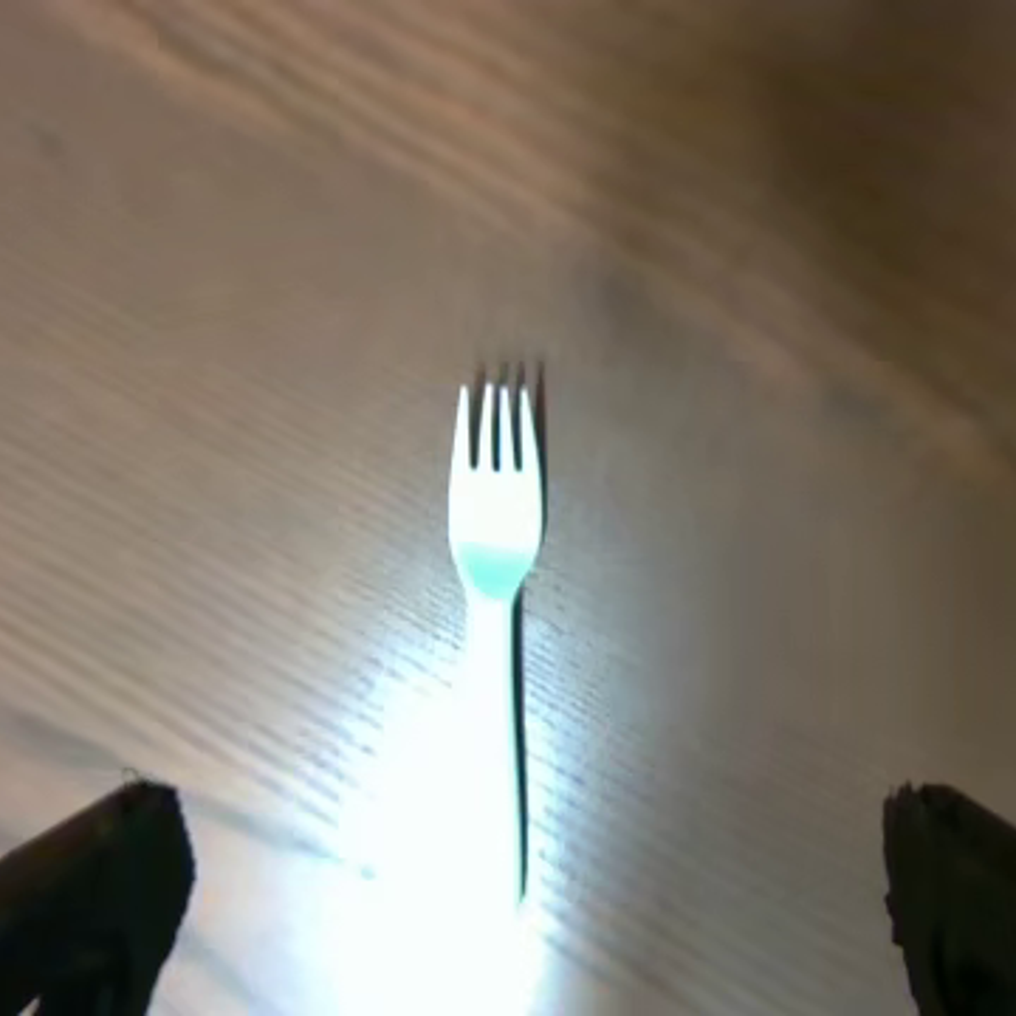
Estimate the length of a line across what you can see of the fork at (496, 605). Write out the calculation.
Real size: about 14.8 cm
Endpoints: (496, 382), (496, 887)
Size in pixels = 887 - 382 = 505 px
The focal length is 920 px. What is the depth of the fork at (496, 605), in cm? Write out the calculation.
Distance = focal length * real size / size in pixels = 920 * 14.8 / 505 = 27.0 cm
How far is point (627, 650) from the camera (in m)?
0.258
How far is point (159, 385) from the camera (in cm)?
26.2
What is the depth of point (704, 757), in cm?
26.0
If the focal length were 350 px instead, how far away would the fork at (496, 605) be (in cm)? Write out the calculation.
Distance = focal length * real size / size in pixels = 350 * 14.8 / 505 = 10.3 cm
